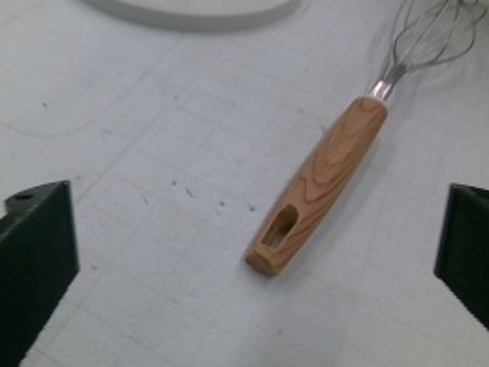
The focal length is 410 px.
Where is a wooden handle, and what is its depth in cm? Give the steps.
Pixel: (305, 200)
Edges: (297, 171), (336, 198)
Apparent span = √((336 − 297)² + (198 − 171)²) = 47 px
Actual span ≈ 2.1 cm
Depth = focal length × actual span ÷ apparent span = 410 × 2.1 ÷ 47 = 18.3 cm
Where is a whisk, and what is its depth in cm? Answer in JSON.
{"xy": [441, 10], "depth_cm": 36.2}
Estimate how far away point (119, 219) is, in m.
0.180
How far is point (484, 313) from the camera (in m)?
0.080
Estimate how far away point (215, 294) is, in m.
0.163
